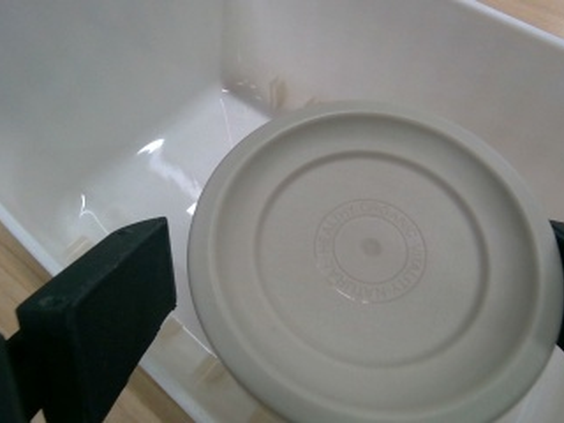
Prompt: Which is the more faraway one, the white tub at column 99, row 80 or the round white dish at column 372, row 177?
Response: The farther one is the white tub.

Prompt: does the spot at column 270, row 249 exceed 0.041 m in distance from the camera
Response: Yep

Prompt: the spot at column 4, row 141 further from lens than the spot at column 485, row 242
Response: Yep

Prompt: which of the spot at column 221, row 307 and the spot at column 379, row 29 does the camera see from farther away
Response: The spot at column 379, row 29 is further away.

